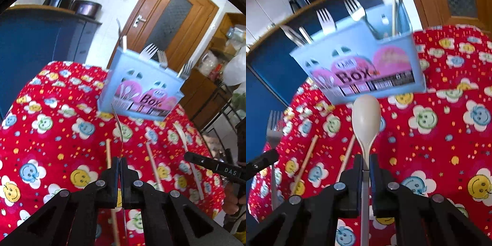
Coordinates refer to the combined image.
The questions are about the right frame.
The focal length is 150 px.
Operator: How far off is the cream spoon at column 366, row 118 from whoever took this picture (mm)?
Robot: 130 millimetres
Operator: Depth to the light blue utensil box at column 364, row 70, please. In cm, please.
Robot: 19.7 centimetres
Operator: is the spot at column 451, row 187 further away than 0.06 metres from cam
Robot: Yes
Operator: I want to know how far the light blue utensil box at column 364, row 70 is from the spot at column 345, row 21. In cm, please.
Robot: 9.6 centimetres
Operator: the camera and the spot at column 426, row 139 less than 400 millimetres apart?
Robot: Yes
